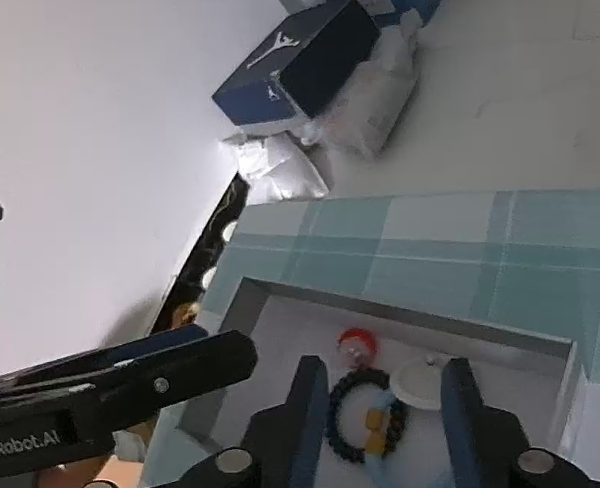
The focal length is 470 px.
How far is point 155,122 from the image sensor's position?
100.6cm

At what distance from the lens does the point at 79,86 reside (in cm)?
87.2

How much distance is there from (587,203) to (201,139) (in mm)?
988

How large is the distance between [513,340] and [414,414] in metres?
0.080

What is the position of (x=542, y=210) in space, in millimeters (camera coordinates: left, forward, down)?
(-134, 234, -19)

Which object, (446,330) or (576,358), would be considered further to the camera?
(446,330)

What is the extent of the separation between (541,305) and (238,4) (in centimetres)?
113.4

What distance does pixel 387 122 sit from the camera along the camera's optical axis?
96.9 centimetres

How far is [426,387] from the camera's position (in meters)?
0.208

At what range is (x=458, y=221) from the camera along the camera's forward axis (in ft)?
0.877

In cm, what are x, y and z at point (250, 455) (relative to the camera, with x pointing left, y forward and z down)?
(1.0, 8.1, 3.9)

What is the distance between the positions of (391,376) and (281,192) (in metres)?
0.849

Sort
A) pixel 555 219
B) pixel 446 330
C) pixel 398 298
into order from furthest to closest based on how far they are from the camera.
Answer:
pixel 398 298 → pixel 555 219 → pixel 446 330

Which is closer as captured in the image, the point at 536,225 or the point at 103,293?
the point at 536,225

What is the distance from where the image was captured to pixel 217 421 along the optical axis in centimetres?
25.4

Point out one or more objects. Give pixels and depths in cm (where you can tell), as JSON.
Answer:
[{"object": "badge", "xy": [421, 384], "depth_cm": 21.1}, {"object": "black bracelet", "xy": [361, 426]}]

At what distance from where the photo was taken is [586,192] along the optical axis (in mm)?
222

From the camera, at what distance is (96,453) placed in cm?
11.3
